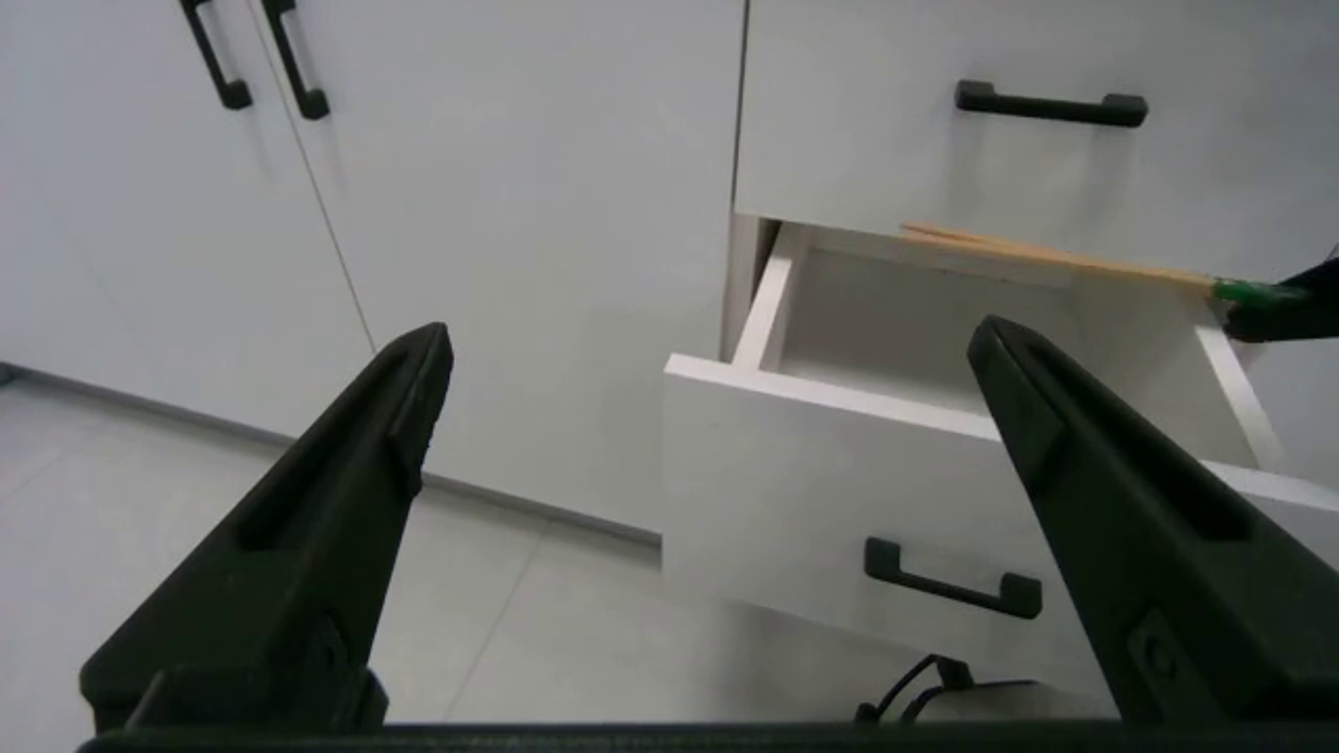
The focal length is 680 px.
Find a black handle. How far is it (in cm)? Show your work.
Pixel: (1122, 107)
Endpoints: (956, 95), (1145, 112)
Span in the image = sqrt((1145 - 956)^2 + (112 - 95)^2) = 190 px
True span: about 10.5 cm
Distance = focal length * true span / span in the image = 680 * 10.5 / 190 = 37.6 cm
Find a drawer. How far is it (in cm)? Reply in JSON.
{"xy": [833, 448], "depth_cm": 38.7}
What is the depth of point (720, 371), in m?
0.389
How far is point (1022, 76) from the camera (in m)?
0.410
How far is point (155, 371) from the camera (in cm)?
87.5
